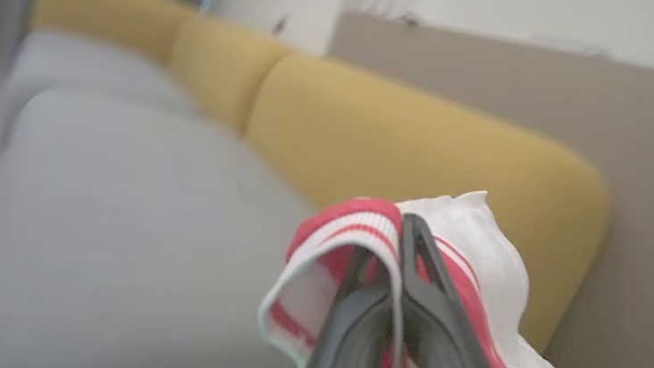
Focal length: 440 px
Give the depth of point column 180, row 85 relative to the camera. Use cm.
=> 193 centimetres
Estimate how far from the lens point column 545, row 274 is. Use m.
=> 0.72 metres
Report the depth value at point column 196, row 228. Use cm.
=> 72 centimetres
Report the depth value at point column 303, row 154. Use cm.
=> 109 centimetres
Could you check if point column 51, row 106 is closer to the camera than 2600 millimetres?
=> Yes
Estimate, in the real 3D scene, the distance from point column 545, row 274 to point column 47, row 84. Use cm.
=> 150 centimetres
